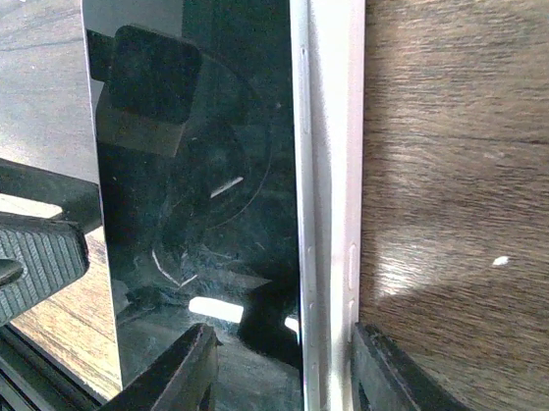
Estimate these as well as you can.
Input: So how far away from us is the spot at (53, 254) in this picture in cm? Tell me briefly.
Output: Looks like 10.4 centimetres.
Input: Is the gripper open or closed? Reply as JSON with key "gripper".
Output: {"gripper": "open"}
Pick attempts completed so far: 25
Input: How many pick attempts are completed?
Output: 25 pick attempts have been completed.
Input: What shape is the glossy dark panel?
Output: It is a long rectangle.
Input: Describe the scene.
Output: A glossy dark object with a pale metallic edge lies on a brown wood-grain surface. Black gripper fingertips reach in from the bottom, and a dark ridged part shows at the left.
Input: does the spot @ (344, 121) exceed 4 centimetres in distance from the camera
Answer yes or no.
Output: yes
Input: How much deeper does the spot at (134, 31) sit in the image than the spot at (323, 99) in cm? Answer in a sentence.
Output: That's about 2.3 centimetres.
